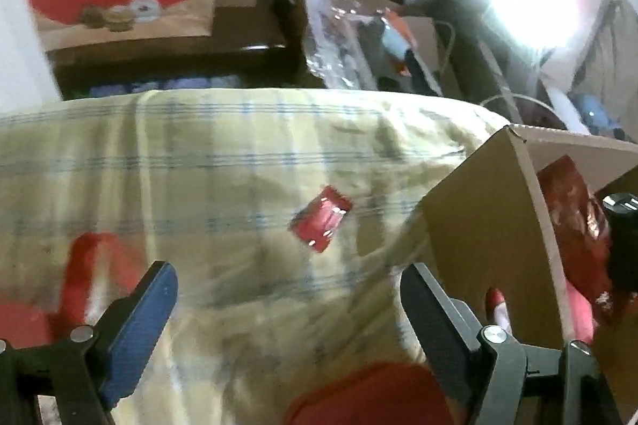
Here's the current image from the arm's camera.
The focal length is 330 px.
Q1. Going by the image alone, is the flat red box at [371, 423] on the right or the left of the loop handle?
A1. Right

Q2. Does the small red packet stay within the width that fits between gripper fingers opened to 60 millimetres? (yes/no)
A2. Yes

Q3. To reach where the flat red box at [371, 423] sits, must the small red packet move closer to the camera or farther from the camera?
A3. Closer

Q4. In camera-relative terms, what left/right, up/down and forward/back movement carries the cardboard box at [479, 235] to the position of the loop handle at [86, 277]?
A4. 242 millimetres left, 24 millimetres down, 15 millimetres back

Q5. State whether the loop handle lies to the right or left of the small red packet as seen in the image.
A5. Left

